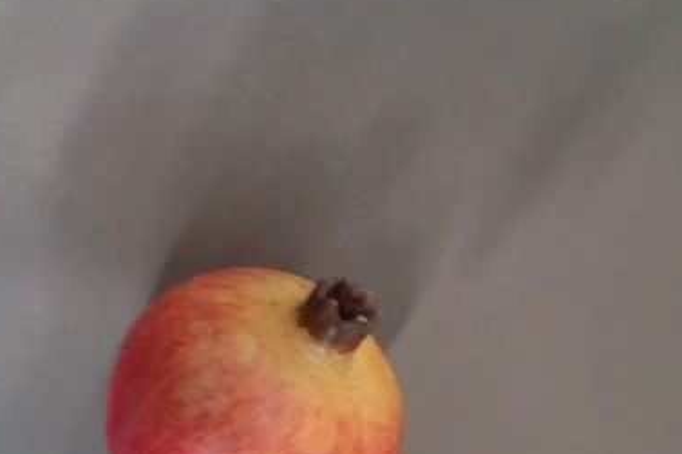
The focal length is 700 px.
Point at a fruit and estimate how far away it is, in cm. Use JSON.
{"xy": [255, 411], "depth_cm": 14.8}
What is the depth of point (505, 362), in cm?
23.9
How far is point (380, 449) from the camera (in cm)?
16.0
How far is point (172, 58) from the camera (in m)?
0.183
